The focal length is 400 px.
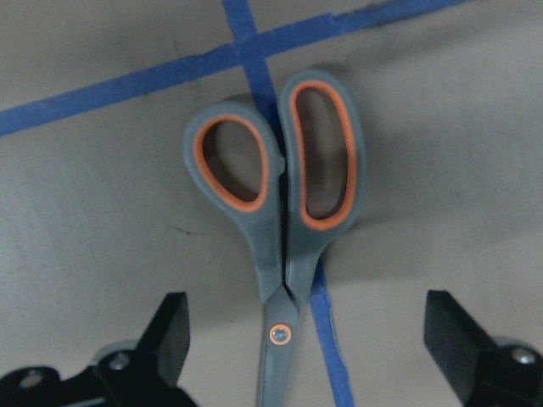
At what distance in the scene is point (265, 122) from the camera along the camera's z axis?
0.176 meters

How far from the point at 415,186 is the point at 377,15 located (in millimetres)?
78

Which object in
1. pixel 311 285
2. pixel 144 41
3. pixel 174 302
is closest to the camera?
pixel 174 302

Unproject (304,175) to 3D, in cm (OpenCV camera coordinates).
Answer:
(1.2, -1.2, 18.1)

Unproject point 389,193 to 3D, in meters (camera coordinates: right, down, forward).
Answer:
(0.053, -0.004, 0.189)

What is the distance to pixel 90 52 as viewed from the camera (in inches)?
6.79

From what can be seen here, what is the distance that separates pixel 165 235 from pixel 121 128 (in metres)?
0.053

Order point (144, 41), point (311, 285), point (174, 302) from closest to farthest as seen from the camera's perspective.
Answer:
point (174, 302) → point (144, 41) → point (311, 285)

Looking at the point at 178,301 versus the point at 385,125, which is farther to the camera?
the point at 385,125

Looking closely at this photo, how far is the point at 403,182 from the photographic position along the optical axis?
0.188 meters

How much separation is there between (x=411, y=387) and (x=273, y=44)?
0.612 ft

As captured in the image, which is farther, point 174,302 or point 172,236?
point 172,236

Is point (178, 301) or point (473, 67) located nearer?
point (178, 301)

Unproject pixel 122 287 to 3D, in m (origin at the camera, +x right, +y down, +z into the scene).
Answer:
(-0.077, 0.042, 0.196)

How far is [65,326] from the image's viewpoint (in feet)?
0.655

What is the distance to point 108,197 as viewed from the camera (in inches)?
7.33

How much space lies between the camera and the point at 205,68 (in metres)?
0.175

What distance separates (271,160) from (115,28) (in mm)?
88

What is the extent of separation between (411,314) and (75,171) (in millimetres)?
178

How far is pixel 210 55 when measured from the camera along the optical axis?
0.571 ft

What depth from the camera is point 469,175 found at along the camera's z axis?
0.616 feet

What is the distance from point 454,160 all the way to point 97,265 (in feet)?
0.584

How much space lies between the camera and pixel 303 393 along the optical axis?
21.0 cm
